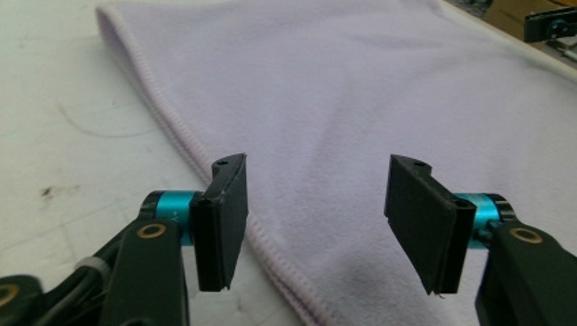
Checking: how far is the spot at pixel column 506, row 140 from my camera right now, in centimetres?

21.3

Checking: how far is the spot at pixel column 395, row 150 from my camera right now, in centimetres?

17.7

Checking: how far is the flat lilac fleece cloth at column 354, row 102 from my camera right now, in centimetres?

20.2

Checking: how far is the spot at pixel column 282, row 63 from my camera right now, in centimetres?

21.6

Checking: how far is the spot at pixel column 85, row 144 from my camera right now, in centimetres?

13.2

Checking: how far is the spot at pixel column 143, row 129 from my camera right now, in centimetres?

14.6

